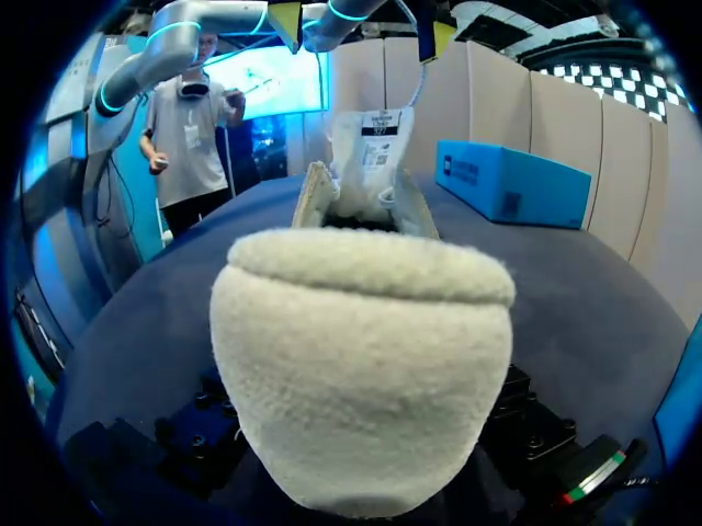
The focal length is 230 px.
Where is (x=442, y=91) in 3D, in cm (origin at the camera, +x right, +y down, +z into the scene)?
(58.7, -138.1, 132.7)

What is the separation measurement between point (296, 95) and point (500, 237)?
6.073 feet

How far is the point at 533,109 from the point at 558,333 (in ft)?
7.884

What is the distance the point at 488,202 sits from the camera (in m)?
0.379

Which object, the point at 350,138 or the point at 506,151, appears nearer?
the point at 350,138

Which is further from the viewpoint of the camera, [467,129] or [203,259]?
[467,129]

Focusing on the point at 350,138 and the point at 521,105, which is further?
the point at 521,105

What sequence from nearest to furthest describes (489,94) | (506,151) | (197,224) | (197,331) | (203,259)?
1. (197,331)
2. (203,259)
3. (506,151)
4. (197,224)
5. (489,94)

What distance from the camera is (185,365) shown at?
5.11 inches

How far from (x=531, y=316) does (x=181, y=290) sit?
0.380m

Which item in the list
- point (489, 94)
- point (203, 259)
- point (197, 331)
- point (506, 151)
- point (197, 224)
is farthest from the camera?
point (489, 94)

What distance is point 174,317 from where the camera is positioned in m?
0.175

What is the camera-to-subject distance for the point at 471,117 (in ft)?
4.506

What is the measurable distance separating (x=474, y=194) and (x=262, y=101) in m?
1.769

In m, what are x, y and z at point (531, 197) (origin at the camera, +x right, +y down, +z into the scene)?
(0.315, -0.137, 0.345)

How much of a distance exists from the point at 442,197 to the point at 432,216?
6.08 inches

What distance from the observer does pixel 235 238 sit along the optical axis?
33.9 centimetres

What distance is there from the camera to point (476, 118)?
137.8cm

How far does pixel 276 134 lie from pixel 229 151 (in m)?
0.489

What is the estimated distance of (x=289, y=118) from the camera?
5.238 ft

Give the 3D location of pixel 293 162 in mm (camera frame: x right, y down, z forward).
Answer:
(-654, -953, 1833)

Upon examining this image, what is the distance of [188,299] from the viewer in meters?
0.200

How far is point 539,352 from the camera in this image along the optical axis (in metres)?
0.137
